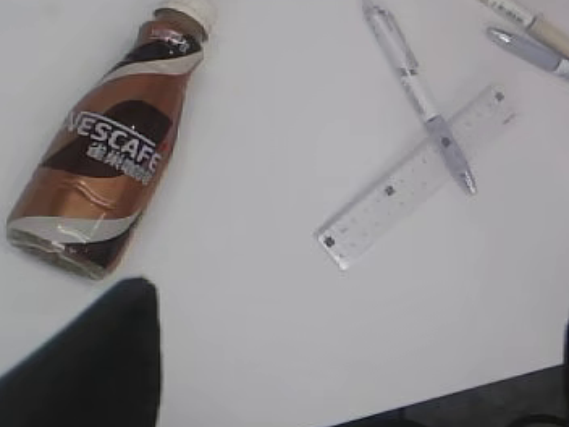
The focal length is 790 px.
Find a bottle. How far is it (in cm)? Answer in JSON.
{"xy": [78, 214], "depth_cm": 38.2}
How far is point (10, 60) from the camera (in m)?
0.449
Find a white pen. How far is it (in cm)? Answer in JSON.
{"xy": [383, 25], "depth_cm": 52.0}
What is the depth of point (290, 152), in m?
0.484
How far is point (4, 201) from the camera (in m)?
0.427
